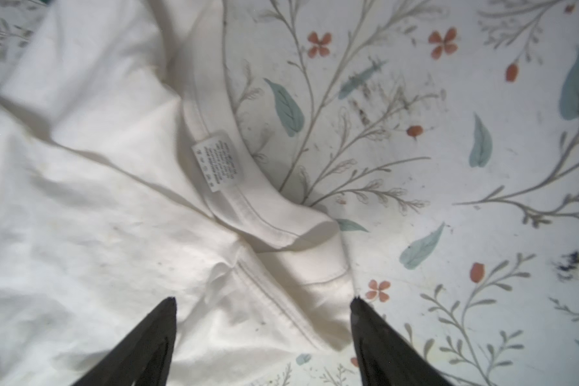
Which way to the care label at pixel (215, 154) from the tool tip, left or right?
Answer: left
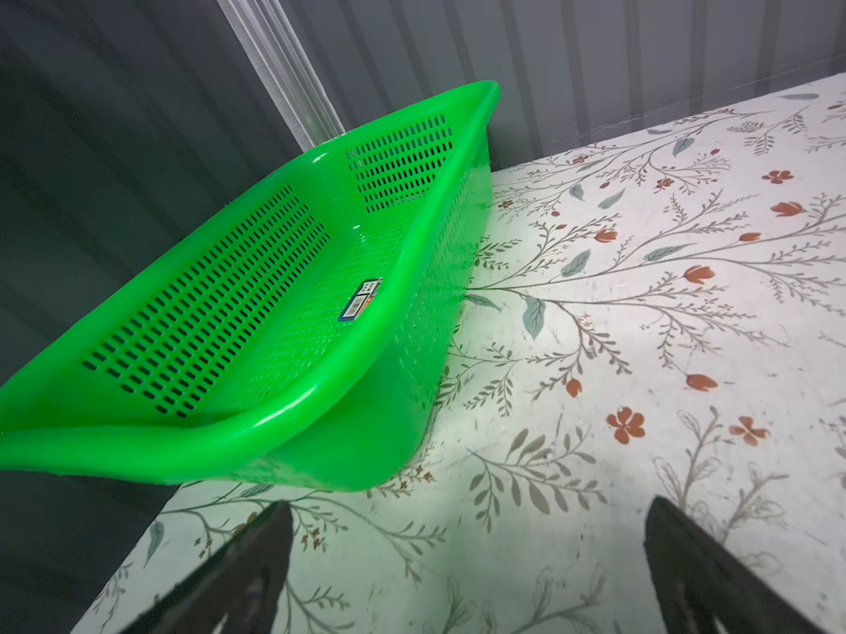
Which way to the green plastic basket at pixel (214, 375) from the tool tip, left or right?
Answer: left
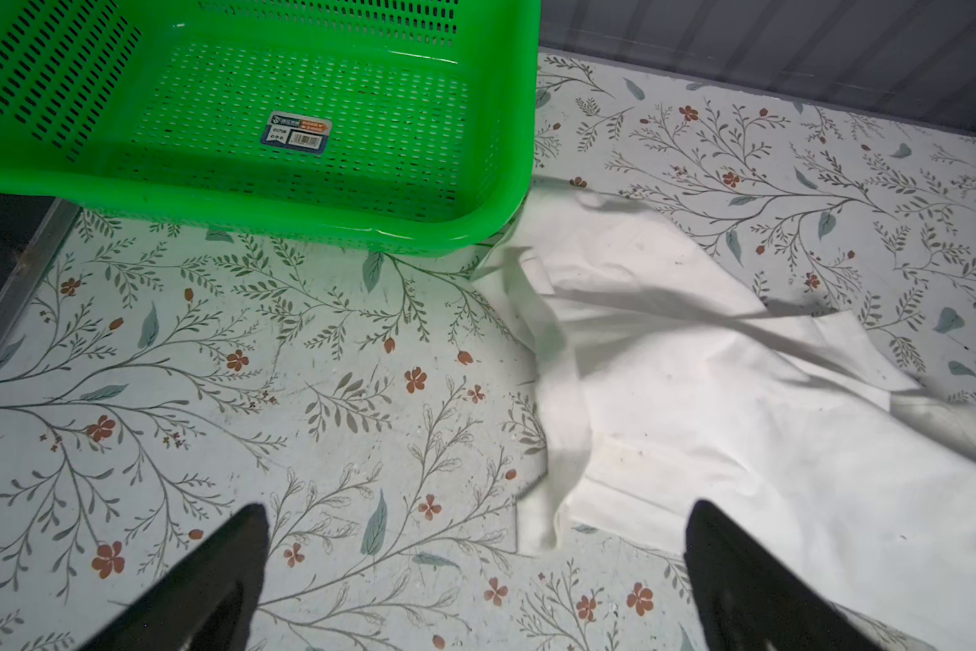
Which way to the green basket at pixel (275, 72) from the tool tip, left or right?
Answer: left
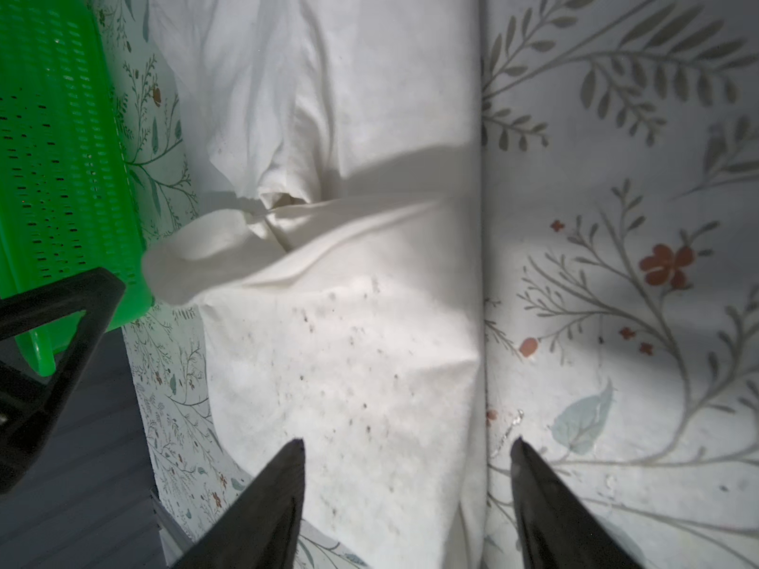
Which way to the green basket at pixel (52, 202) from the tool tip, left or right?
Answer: left
